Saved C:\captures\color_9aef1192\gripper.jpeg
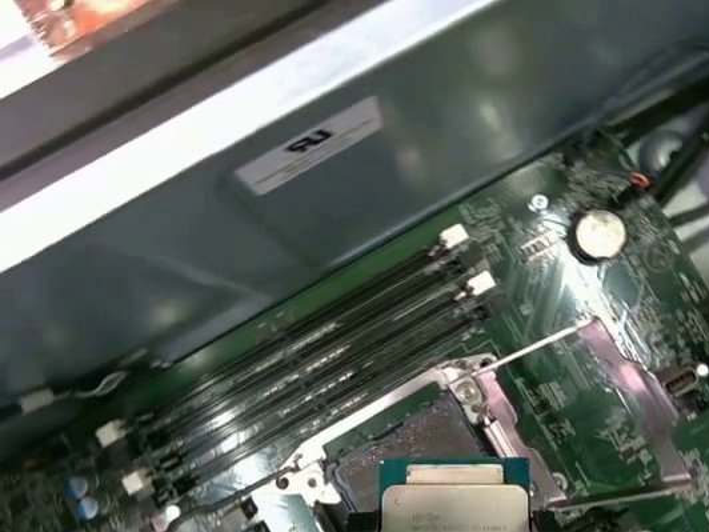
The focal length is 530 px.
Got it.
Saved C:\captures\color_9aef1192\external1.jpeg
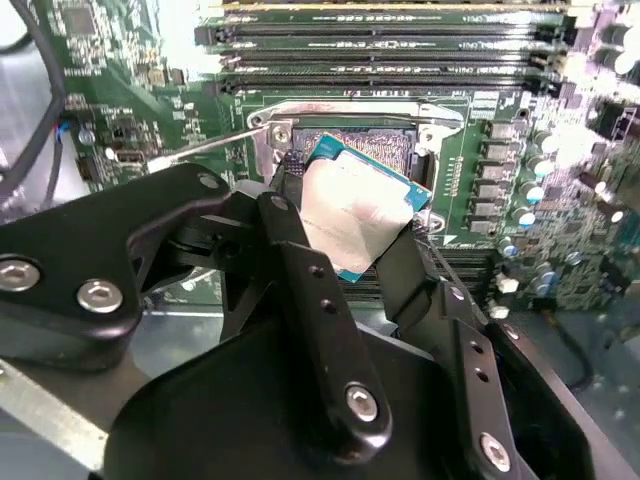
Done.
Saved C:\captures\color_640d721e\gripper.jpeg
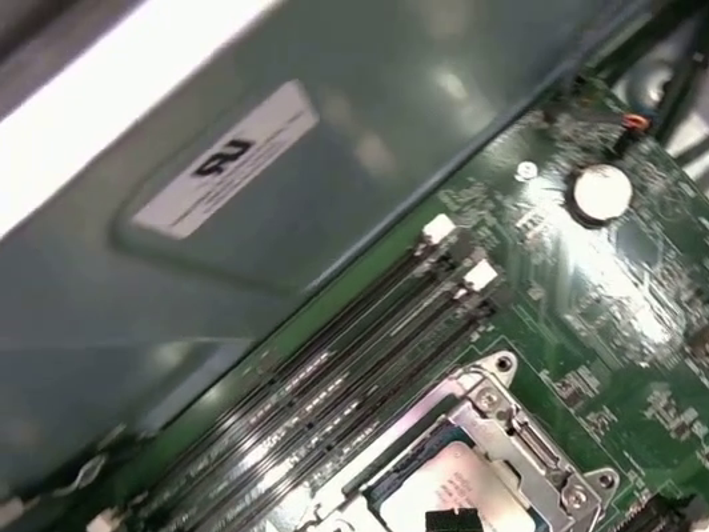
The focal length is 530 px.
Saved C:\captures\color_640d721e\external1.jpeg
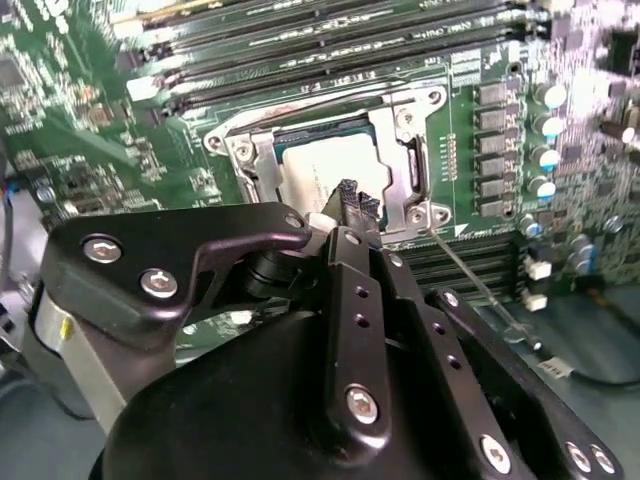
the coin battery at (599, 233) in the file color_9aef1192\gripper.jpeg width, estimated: 25 mm
